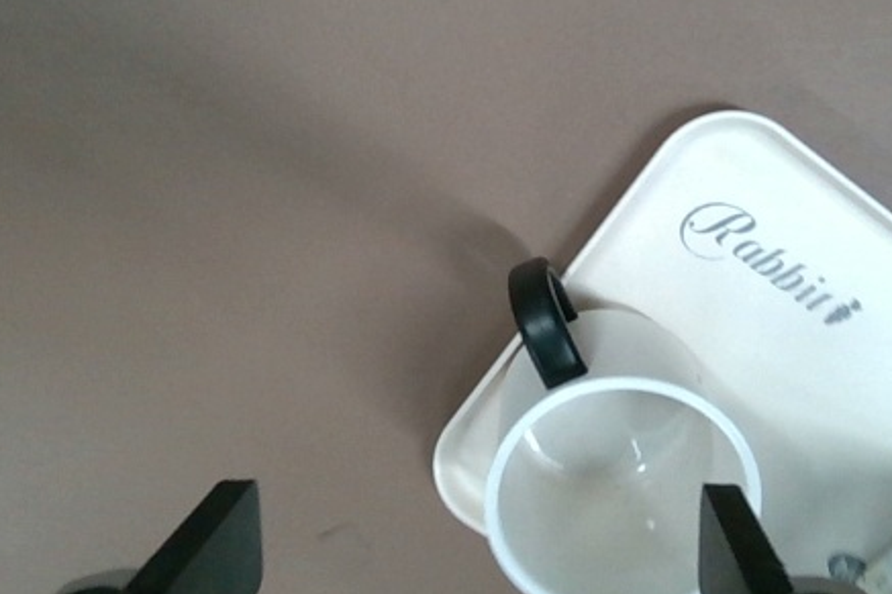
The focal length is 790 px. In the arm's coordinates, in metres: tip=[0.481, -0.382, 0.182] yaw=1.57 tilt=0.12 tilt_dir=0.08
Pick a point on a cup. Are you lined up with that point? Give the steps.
Cup: at (615, 437)
Where the gripper would land: (500, 286)
Error right in the picture ≈ 0.049 m
Error up in the picture ≈ -0.070 m
Picture right, in the arm's axes = (cos(yaw), sin(yaw)) = (cos(1.57), sin(1.57)) = (0.001, 1.000)
Picture up, in the arm's axes = (-sin(yaw), cos(yaw)) = (-1.000, 0.001)
Move = error right × picture right + error up × picture up = 0.049 × (0.001, 1.000) + (-0.070) × (-1.000, 0.001) = (0.070, 0.049) m
Target = tip + move = (0.481, -0.382) + (0.070, 0.049) = (0.551, -0.333) m
Distance to move = √(0.070² + 0.049²) = 0.085 m
Lined up (within 0.02 m)? 0.085 ≥ 0.02, so no
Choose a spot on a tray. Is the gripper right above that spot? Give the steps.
Tray: at (878, 376)
Where the gripper would land: (500, 286)
Error right in the picture ≈ 0.168 m
Error up in the picture ≈ -0.045 m
Picture right, in the arm's axes = (cos(yaw), sin(yaw)) = (cos(1.57), sin(1.57)) = (0.001, 1.000)
Picture up, in the arm's axes = (-sin(yaw), cos(yaw)) = (-1.000, 0.001)
Move = error right × picture right + error up × picture up = 0.168 × (0.001, 1.000) + (-0.045) × (-1.000, 0.001) = (0.045, 0.168) m
Target = tip + move = (0.481, -0.382) + (0.045, 0.168) = (0.526, -0.214) m
Distance to move = √(0.045² + 0.168²) = 0.174 m
Lined up (within 0.02 m)? 0.174 ≥ 0.02, so no
